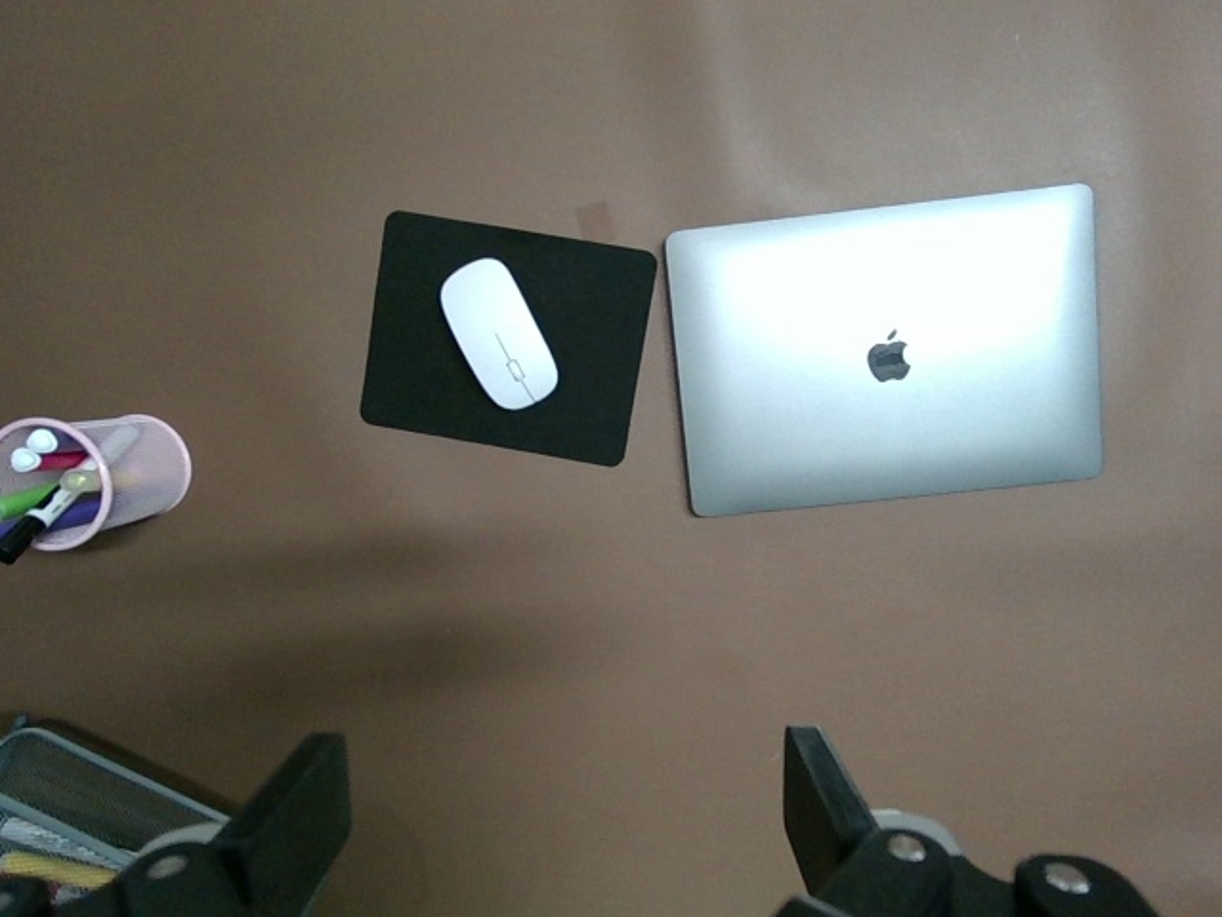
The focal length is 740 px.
Input: If you measured the laptop with a tape, what would you get along its longest side? Roughly is fine.
Output: About 30 centimetres, I think.
Input: Measure the width of the laptop from the image. Roughly is fine.
Output: The laptop: about 21 centimetres.
